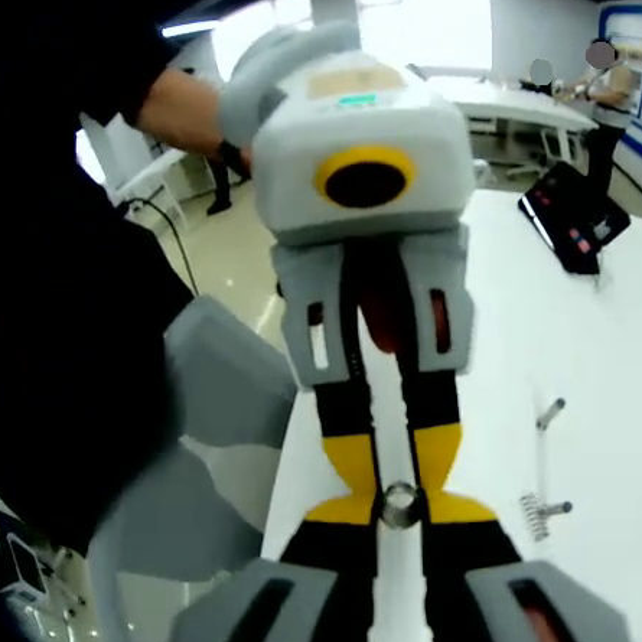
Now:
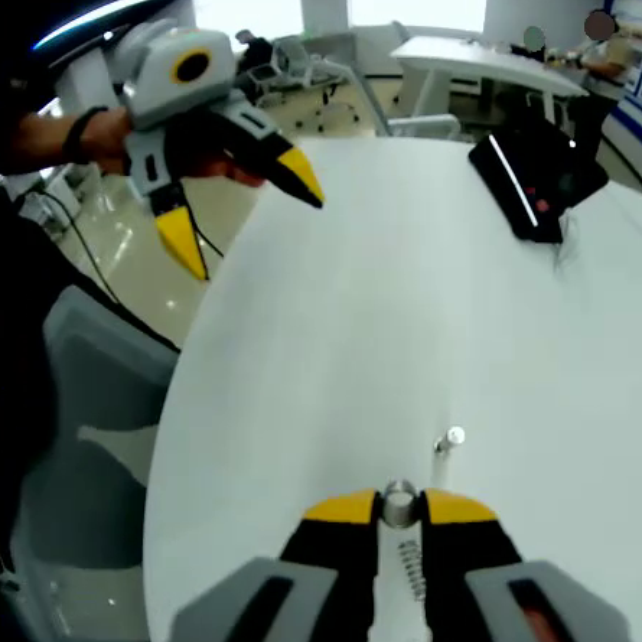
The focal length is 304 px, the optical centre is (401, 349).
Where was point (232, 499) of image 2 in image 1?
hidden
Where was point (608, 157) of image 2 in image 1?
[621, 185]
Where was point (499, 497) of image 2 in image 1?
[581, 458]
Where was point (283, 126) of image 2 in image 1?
hidden
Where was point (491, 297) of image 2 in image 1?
[555, 318]
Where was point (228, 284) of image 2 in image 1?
hidden
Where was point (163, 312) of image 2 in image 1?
hidden
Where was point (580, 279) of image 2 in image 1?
[615, 301]
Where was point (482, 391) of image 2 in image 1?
[559, 384]
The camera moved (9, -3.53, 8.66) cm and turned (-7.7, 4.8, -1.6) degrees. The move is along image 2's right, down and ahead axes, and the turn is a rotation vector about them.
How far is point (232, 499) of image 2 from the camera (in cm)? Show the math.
In image 1: hidden, so can't triangulate
Depth ≈ 21.0 cm
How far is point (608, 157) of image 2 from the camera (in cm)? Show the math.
In image 1: (621, 185)
Lens distortion: too large to triangulate
Depth ≈ 202.7 cm
